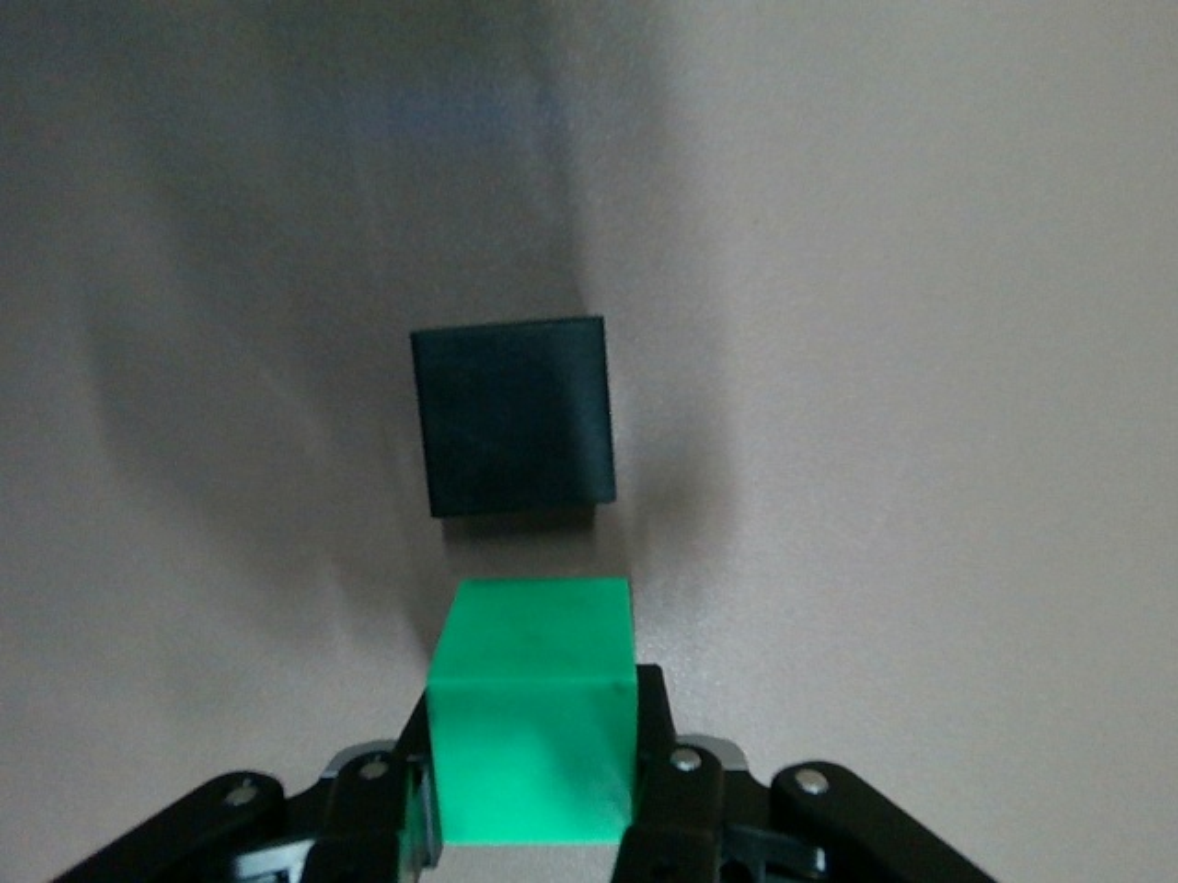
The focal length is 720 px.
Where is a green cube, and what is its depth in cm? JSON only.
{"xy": [534, 676], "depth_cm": 12.1}
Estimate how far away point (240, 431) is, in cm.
15.9
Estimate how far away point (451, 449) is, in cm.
12.8
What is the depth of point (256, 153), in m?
0.151
